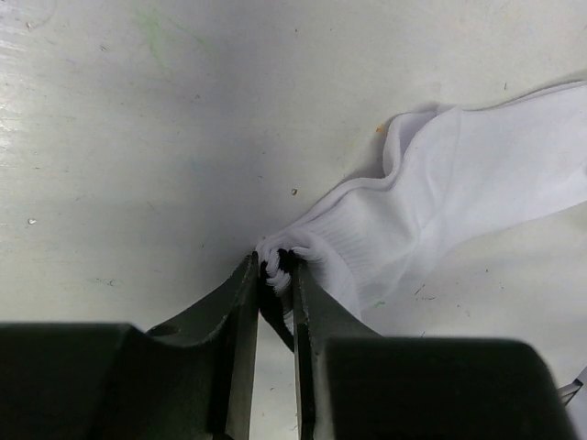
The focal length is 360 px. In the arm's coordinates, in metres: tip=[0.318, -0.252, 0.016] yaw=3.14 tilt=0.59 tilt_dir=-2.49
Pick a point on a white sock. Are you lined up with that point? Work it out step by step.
White sock: at (471, 173)
Where the gripper would land: (275, 261)
Gap right in the image ≈ 0.113 m
Gap up in the image ≈ 0.018 m
Image right, in the arm's axes = (cos(yaw), sin(yaw)) = (cos(3.14), sin(3.14)) = (-1.000, 0.002)
Image up, in the arm's axes = (-sin(yaw), cos(yaw)) = (-0.002, -1.000)
Move = gap right · image right + gap up · image up = 0.113 · (-1.000, 0.002) + 0.018 · (-0.002, -1.000) = (-0.113, -0.018) m
Goal = tip + move = (0.318, -0.252) + (-0.113, -0.018) = (0.205, -0.270) m
Length of the move = √((-0.113)² + (-0.018)²) = 0.114 m
Lined up (within 0.02 m)? 0.114 ≥ 0.02, so no
